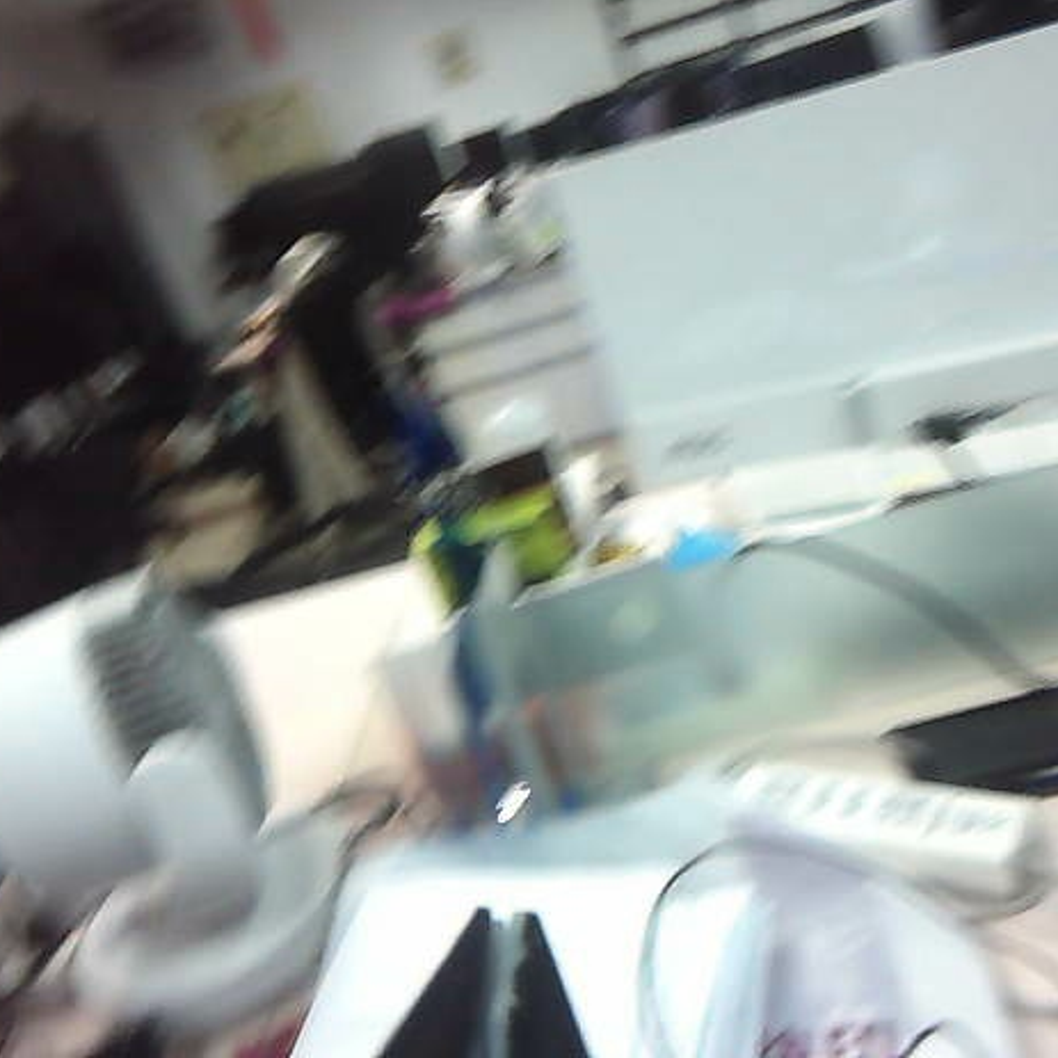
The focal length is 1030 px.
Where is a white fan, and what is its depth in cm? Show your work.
Pixel: (92, 736)
Opposite edges: (18, 622), (257, 1009)
Span in the image = √((257 − 18)² + (1009 − 622)²) = 455 px
Actual span ≈ 30.0 cm
Distance = focal length × actual span ÷ span in the image = 1030 × 30.0 ÷ 455 = 67.9 cm
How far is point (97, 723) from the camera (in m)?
0.63
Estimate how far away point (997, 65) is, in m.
0.81
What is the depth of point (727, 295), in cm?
92.6
